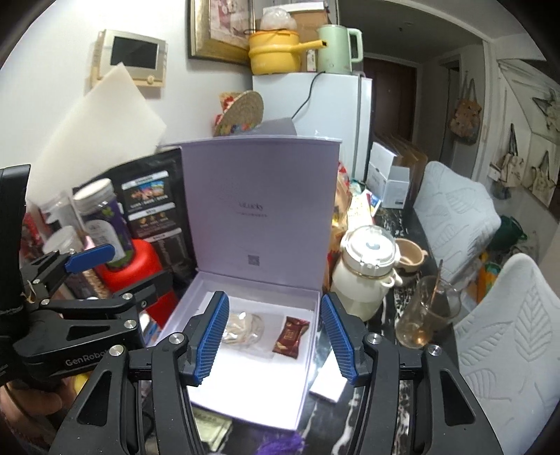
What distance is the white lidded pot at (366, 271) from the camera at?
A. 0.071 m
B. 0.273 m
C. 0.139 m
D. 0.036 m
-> B
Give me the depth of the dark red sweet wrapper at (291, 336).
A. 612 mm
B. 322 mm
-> B
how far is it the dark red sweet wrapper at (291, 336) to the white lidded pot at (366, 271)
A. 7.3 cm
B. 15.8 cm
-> B
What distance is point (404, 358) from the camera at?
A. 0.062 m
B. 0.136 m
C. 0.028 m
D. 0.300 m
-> A
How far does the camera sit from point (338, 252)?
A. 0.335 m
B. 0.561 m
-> A
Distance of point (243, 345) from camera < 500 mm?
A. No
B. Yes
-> B
